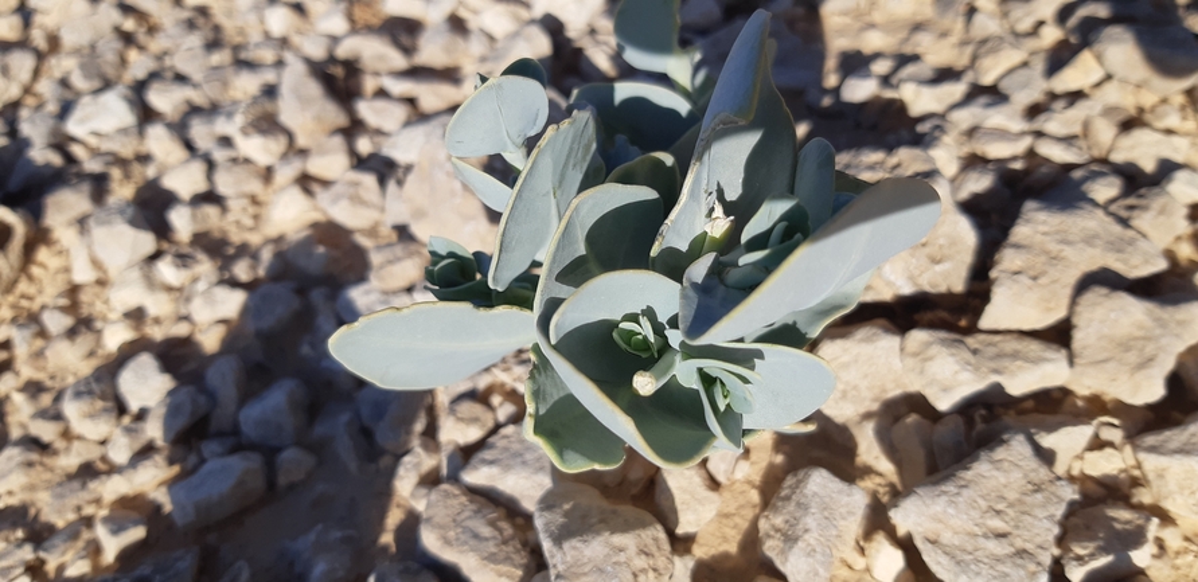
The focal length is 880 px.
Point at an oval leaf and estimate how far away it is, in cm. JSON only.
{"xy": [827, 258], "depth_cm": 16.2}
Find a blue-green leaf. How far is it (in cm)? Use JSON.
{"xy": [430, 343], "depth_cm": 21.7}
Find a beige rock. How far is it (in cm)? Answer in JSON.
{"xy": [1060, 261], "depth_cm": 26.5}
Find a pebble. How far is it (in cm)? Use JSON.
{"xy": [218, 489], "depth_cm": 28.6}
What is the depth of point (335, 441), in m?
0.306
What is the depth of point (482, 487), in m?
0.274
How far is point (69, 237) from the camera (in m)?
0.378
